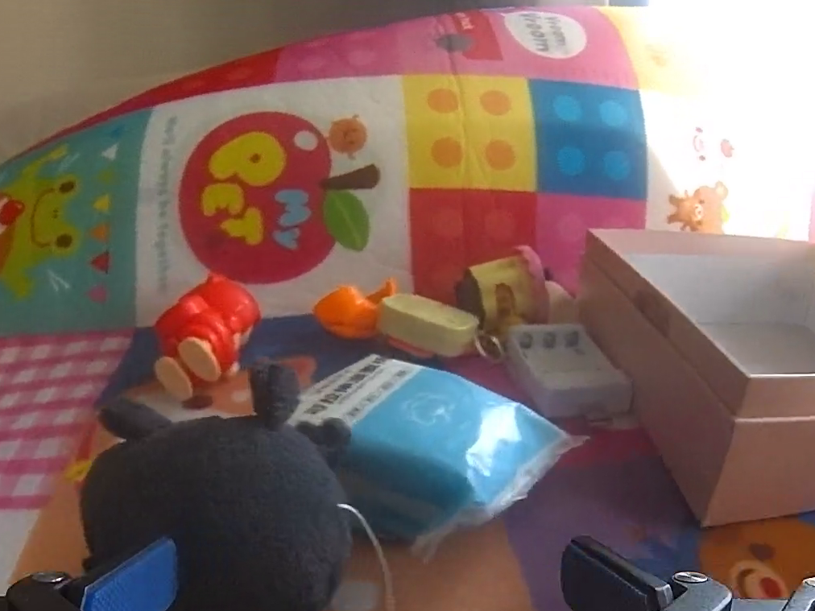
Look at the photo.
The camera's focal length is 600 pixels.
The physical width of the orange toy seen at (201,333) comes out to 5.0 cm.
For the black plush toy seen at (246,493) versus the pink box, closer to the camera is the black plush toy.
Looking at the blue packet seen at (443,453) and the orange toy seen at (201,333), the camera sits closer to the blue packet.
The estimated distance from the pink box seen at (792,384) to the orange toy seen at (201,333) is 27.4 cm.
